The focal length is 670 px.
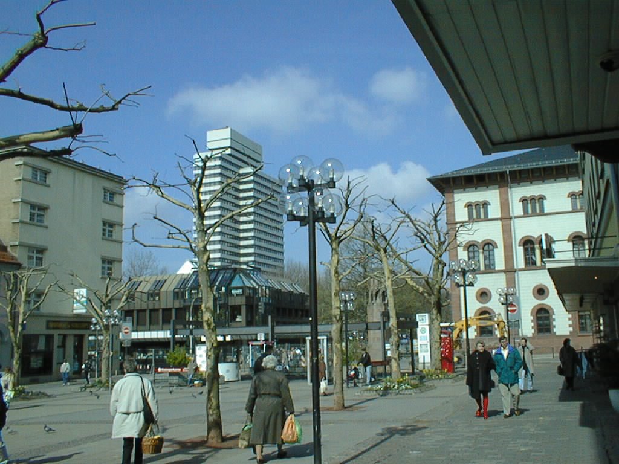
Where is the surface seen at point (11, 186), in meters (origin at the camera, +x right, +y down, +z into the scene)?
(-21.48, -3.29, 48.41)

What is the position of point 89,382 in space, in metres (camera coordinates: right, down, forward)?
(-14.28, 9.73, 43.47)

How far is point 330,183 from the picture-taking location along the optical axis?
12250 mm

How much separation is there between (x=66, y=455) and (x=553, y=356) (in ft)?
173

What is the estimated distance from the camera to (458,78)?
702cm

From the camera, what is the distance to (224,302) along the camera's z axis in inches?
2808

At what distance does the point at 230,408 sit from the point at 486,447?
12.4 metres

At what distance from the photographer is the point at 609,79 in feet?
24.2

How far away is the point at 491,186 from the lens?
68.2 meters

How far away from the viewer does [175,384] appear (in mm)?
38156

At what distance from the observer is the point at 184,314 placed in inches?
3073

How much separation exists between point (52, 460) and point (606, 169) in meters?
17.8

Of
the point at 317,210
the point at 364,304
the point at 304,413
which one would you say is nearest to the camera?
the point at 317,210

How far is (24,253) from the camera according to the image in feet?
157

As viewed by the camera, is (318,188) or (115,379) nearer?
(318,188)

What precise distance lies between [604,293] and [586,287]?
2.02m

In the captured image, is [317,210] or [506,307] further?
[506,307]

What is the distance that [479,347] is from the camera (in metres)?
16.0

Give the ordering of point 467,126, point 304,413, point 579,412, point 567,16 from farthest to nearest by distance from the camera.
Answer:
point 304,413 > point 579,412 > point 467,126 > point 567,16

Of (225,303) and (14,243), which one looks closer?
(14,243)

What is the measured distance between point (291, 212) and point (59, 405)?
19.4 meters

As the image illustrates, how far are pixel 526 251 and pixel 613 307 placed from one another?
1601 inches

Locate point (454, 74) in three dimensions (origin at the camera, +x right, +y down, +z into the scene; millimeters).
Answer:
(1492, -1617, 6887)
